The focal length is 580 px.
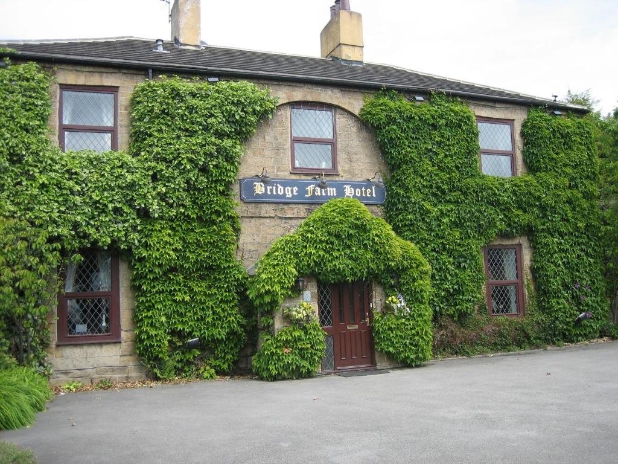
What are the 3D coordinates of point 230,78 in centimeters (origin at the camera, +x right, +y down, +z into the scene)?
(-183, -360, 1353)

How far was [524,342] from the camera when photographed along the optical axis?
15.2 metres

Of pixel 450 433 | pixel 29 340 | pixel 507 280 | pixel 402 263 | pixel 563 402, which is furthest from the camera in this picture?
pixel 507 280

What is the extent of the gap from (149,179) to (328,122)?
15.5ft

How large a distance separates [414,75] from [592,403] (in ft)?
37.8

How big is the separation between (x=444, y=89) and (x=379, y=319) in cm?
677

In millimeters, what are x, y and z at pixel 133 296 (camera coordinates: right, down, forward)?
(-3676, 1347, 12102)

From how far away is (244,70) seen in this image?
44.2ft

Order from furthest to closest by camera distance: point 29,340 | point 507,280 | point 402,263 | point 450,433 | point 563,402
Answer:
point 507,280 > point 402,263 > point 29,340 > point 563,402 > point 450,433

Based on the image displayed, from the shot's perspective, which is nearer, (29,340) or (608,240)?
(29,340)

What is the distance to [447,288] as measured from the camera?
1436cm

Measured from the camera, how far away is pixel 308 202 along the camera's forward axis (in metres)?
13.7

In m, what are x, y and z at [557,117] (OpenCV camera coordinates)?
(7.17, -3.30, 16.66)

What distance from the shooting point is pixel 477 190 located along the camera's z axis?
592 inches

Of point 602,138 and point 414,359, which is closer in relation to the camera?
point 414,359

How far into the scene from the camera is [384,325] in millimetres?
12766

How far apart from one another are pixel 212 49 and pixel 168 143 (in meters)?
4.81

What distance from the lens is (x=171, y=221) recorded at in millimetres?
12297

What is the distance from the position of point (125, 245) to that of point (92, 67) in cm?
401

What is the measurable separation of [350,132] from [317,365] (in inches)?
231

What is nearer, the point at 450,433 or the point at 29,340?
the point at 450,433

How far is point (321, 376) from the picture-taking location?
1222 centimetres

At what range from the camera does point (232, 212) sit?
12750mm
